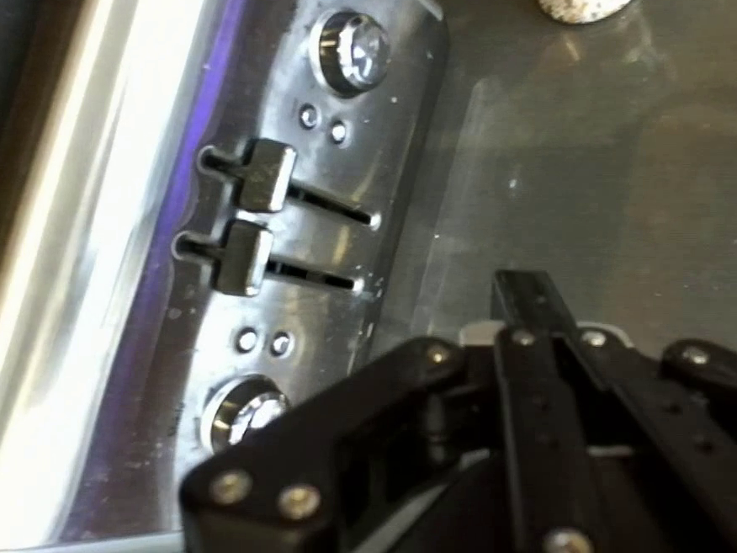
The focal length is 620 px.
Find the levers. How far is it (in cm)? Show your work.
Location: (244, 257)
Edges: (235, 294), (252, 222)
Size in the image = √((252 - 235)² + (294 - 222)²) = 74 px
Actual size ≈ 2.9 cm
Distance = focal length × actual size / size in the image = 620 × 2.9 / 74 = 24.3 cm
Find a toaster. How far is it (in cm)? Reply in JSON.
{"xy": [152, 241], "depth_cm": 22.4}
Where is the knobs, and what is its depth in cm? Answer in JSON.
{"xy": [354, 51], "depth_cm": 27.6}
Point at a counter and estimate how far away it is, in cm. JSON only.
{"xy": [716, 216], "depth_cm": 28.3}
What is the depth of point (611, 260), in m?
0.30
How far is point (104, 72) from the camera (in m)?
0.21
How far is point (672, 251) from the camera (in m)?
0.29
